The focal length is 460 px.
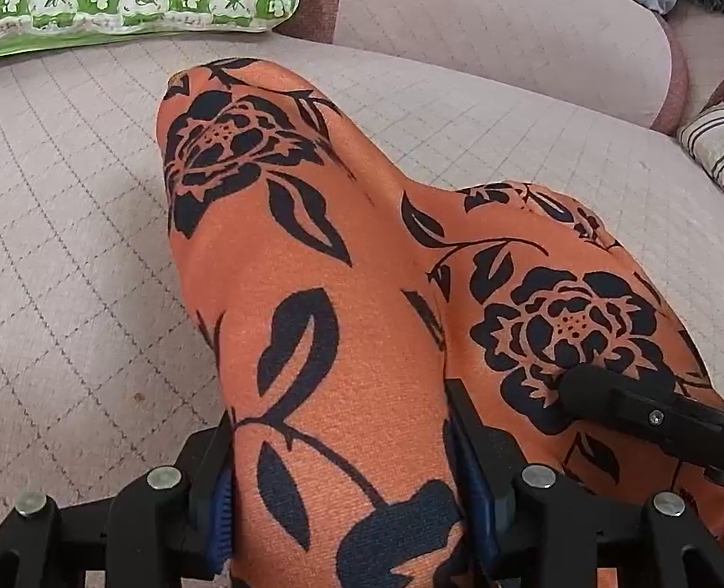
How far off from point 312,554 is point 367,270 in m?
0.06

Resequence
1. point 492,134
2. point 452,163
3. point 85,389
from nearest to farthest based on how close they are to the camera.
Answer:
point 85,389 → point 452,163 → point 492,134

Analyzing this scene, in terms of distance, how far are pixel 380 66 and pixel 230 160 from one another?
16.53 inches

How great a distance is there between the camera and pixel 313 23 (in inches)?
19.98

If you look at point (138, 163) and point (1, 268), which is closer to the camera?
point (1, 268)

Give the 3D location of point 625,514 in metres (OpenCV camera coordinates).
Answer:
(0.051, 0.043, 0.070)

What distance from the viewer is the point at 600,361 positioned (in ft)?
0.54

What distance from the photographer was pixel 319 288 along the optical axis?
0.319 feet

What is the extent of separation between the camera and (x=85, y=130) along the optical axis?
290 millimetres

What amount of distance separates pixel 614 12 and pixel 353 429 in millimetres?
801

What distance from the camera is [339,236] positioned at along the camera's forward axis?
11.0cm

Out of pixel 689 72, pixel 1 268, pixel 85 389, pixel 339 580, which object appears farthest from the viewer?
pixel 689 72

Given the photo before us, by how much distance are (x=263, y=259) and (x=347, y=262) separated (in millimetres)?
19

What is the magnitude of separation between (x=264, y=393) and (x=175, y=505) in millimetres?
29

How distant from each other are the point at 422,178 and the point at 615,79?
517 mm

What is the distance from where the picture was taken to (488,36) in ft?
1.78

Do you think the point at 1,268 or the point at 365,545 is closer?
the point at 365,545

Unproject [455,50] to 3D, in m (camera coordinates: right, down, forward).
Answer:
(0.130, -0.329, 0.552)

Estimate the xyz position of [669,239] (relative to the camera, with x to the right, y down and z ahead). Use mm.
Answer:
(336, -55, 416)

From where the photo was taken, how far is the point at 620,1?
572 mm

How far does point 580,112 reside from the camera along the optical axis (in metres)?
0.58

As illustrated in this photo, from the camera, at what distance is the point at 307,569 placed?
2.80 inches

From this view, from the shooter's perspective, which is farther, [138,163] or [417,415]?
[138,163]
